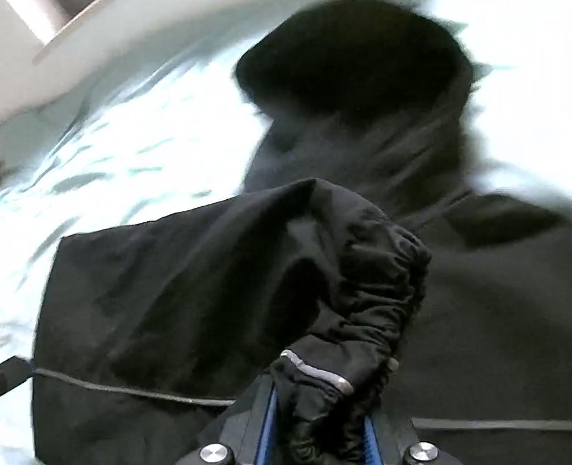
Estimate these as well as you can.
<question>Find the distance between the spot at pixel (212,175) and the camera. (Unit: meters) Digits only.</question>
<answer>0.430</answer>
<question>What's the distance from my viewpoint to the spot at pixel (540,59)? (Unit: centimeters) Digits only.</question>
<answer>32.6</answer>
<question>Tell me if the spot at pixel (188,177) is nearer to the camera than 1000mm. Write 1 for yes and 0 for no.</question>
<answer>1</answer>
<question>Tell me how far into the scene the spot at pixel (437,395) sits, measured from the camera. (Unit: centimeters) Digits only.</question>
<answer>16.0</answer>
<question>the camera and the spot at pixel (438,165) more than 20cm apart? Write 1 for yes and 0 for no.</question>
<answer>1</answer>
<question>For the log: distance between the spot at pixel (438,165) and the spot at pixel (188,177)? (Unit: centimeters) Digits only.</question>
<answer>30.1</answer>
